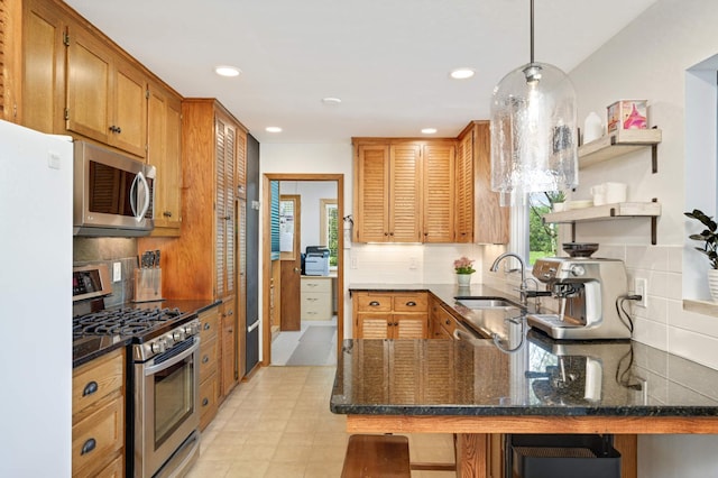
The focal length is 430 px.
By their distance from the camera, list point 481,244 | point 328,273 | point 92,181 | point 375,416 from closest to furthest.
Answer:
point 375,416 < point 92,181 < point 481,244 < point 328,273

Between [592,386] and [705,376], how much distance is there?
0.46m

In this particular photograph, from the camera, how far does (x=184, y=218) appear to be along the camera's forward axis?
3.26m

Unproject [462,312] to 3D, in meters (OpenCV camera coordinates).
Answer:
(0.68, 0.48, 2.84)

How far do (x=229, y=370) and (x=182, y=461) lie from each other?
48.4 inches

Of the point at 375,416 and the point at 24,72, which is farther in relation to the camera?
the point at 24,72

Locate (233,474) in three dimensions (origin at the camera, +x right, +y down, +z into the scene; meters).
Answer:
(-0.74, 1.39, 2.55)

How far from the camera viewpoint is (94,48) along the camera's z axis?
7.13ft

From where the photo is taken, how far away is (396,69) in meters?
2.61

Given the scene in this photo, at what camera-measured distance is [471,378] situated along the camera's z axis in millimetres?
1437

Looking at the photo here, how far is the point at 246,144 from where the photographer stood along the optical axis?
13.7 feet

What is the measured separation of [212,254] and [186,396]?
107cm

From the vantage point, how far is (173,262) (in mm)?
3246

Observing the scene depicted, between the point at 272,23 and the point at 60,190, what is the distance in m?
1.25

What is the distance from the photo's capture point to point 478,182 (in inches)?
150

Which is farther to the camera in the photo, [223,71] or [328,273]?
[328,273]

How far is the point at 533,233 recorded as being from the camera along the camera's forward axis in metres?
3.57

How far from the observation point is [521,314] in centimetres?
283

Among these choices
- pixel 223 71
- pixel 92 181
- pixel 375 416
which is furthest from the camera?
pixel 223 71

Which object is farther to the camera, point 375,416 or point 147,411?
point 147,411

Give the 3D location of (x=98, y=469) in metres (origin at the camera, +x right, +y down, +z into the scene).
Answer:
(-1.08, 0.96, 1.79)

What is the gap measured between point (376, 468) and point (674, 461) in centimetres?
119

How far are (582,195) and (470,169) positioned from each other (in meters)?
1.50
